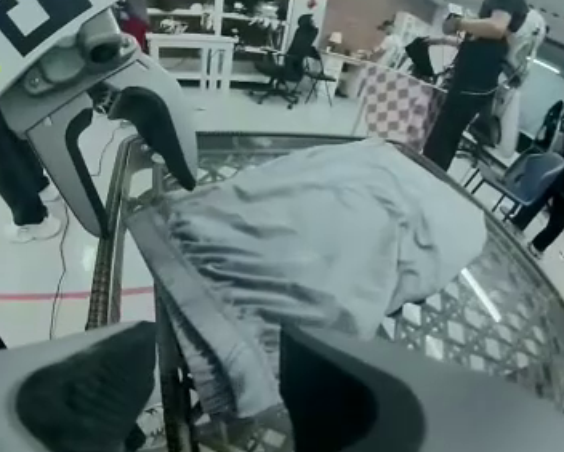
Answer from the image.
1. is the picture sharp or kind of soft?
it's kind of soft and a bit blurry, especially in the background.
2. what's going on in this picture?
robot gripper fingers are around a grey garment lying on a patterned glass-topped table, with people, chairs and tables in the room behind.
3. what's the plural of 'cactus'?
cacti or cactuses
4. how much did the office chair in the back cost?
can't tell from the photo
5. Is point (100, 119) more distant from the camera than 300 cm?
no
